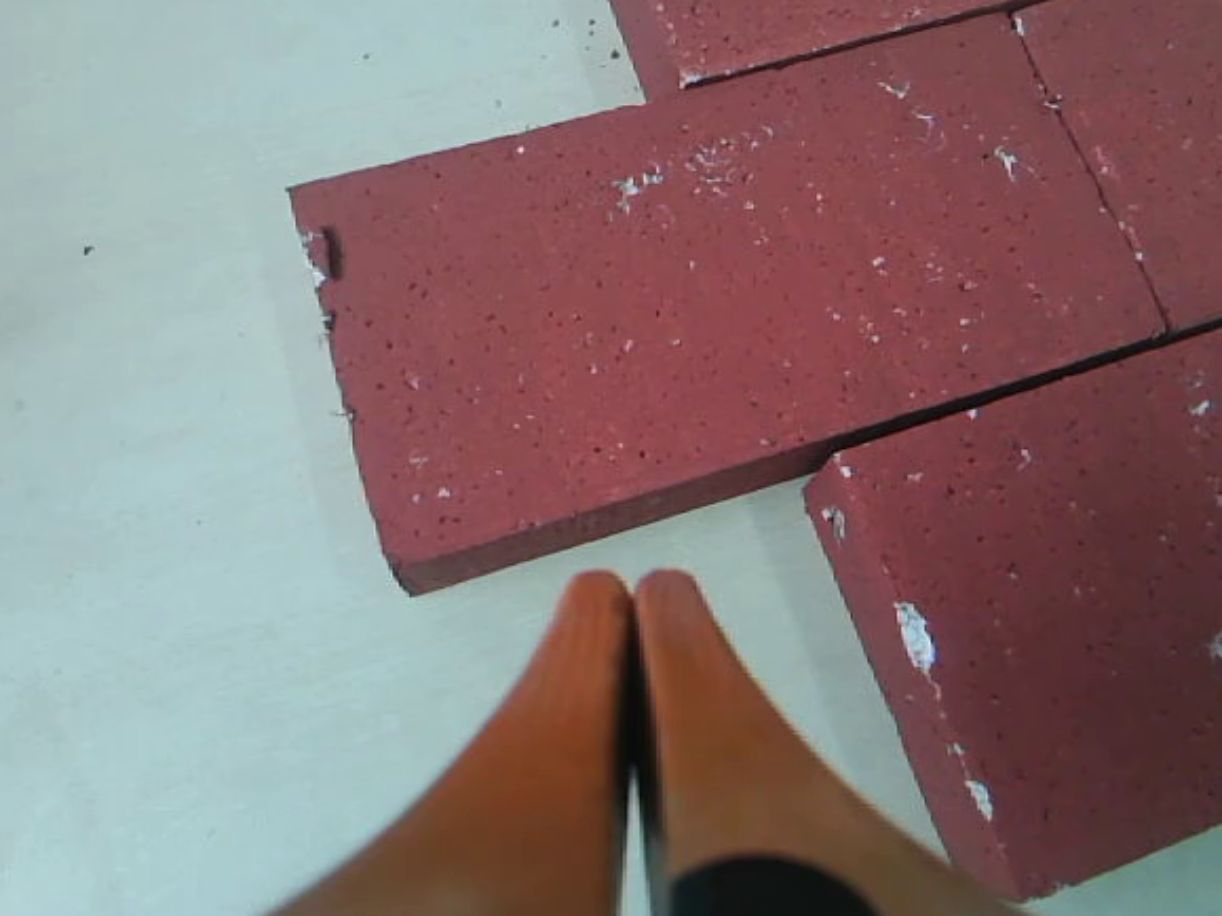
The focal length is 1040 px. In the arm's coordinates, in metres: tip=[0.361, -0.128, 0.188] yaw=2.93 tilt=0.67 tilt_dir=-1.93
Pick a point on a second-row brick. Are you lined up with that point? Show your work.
Second-row brick: at (708, 298)
Spot straight below the gripper: (558, 678)
Offset right in the picture ≈ 0.042 m
Offset up in the picture ≈ 0.106 m
Picture right, in the arm's axes = (cos(yaw), sin(yaw)) = (cos(2.93), sin(2.93)) = (-0.978, 0.210)
Picture up, in the arm's axes = (-sin(yaw), cos(yaw)) = (-0.210, -0.978)
Move = offset right · picture right + offset up · picture up = 0.042 · (-0.978, 0.210) + 0.106 · (-0.210, -0.978) = (-0.063, -0.095) m
New position = tip + move = (0.361, -0.128) + (-0.063, -0.095) = (0.298, -0.223) m
Distance to move = √((-0.063)² + (-0.095)²) = 0.114 m
Lined up (within 0.02 m)? 0.114 ≥ 0.02, so no
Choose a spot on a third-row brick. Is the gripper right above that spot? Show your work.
Third-row brick: at (1098, 594)
Spot straight below the gripper: (558, 678)
Offset right in the picture ≈ 0.142 m
Offset up in the picture ≈ 0.022 m
Picture right, in the arm's axes = (cos(yaw), sin(yaw)) = (cos(2.93), sin(2.93)) = (-0.978, 0.210)
Picture up, in the arm's axes = (-sin(yaw), cos(yaw)) = (-0.210, -0.978)
Move = offset right · picture right + offset up · picture up = 0.142 · (-0.978, 0.210) + 0.022 · (-0.210, -0.978) = (-0.143, 0.008) m
New position = tip + move = (0.361, -0.128) + (-0.143, 0.008) = (0.218, -0.120) m
Distance to move = √((-0.143)² + 0.008²) = 0.143 m
Lined up (within 0.02 m)? 0.143 ≥ 0.02, so no
